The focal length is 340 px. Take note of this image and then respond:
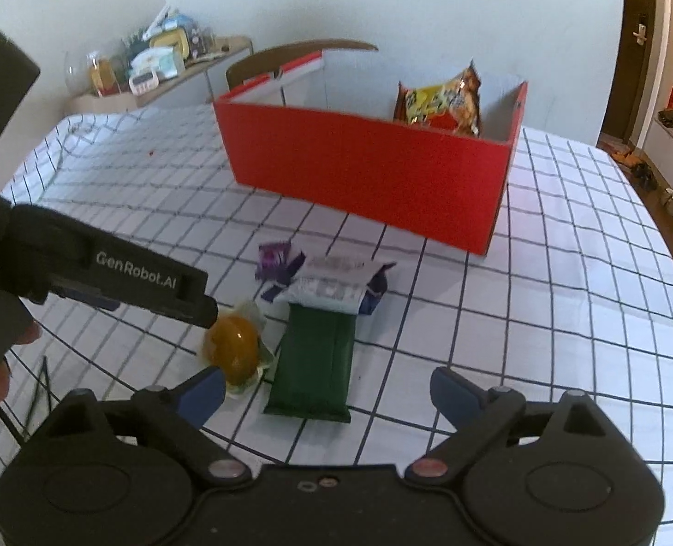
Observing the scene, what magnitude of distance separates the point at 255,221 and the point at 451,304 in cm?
19.7

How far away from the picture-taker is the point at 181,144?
48.2 cm

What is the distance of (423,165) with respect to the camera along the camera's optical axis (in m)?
0.232

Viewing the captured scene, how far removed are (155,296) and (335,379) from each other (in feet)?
0.390

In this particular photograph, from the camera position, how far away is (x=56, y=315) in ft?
0.871

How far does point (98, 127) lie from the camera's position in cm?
60.8

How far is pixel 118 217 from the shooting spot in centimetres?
36.5

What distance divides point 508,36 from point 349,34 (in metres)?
0.513

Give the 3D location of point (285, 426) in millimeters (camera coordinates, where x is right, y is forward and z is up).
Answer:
(-31, 190, -92)

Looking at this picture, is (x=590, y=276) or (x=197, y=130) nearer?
(x=590, y=276)

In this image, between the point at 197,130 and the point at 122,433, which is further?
the point at 197,130

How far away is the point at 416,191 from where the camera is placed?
255 mm

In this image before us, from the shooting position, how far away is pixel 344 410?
0.187 metres

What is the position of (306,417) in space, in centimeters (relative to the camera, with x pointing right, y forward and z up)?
(-1.7, 18.7, -8.4)

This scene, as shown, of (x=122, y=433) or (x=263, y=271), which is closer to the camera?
(x=122, y=433)

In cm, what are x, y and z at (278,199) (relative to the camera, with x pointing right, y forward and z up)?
(-6.0, 34.6, 7.6)

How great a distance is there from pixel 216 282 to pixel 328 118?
0.160 m

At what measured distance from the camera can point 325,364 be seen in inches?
8.10

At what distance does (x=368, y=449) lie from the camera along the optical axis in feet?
0.582

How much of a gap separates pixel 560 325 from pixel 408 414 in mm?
138

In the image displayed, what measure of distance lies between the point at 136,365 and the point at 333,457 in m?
0.163

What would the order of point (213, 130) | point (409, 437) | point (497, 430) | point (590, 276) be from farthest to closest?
point (213, 130) → point (590, 276) → point (409, 437) → point (497, 430)

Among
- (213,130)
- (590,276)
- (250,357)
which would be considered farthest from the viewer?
(213,130)
